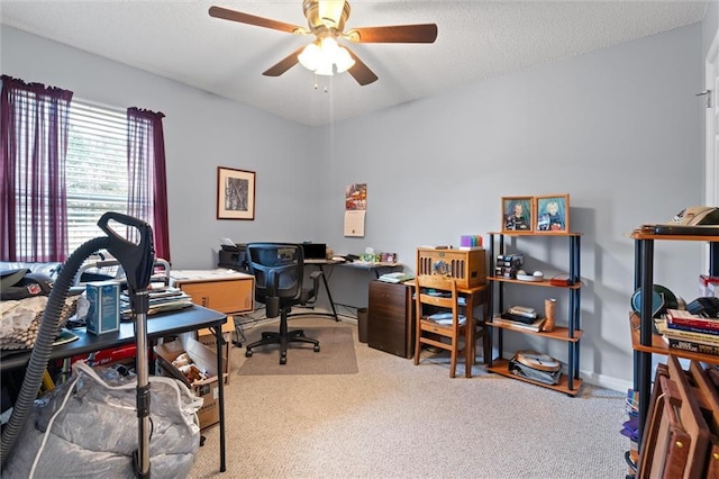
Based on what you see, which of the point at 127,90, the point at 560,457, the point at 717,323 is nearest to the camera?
the point at 717,323

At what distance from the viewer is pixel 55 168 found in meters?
2.55

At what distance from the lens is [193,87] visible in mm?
3393

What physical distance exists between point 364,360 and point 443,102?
2.64 meters

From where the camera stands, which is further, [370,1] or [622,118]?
[622,118]

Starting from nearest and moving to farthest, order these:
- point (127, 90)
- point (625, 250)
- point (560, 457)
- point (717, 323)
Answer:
point (717, 323), point (560, 457), point (625, 250), point (127, 90)

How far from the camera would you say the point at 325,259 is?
4.03m

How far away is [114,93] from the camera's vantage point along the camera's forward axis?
2879 mm

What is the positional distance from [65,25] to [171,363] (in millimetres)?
2509

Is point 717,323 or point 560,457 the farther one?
point 560,457

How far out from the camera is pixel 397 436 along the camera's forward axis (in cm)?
188

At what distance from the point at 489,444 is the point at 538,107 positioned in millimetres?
2585

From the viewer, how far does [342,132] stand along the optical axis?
4344 mm

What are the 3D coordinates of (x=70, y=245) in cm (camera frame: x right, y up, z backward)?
(-236, -5, -270)

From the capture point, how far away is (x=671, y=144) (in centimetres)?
226

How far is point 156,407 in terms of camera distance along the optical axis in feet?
4.05

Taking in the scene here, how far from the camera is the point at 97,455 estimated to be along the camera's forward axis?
3.51ft

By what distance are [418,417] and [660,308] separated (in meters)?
1.40

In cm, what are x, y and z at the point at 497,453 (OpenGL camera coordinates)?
(73, -113, -175)

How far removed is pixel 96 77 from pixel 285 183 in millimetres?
2104

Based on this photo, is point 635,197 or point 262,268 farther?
point 262,268

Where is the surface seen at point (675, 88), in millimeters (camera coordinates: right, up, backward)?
(2156, 1030, -2250)

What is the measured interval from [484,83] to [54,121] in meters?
3.60
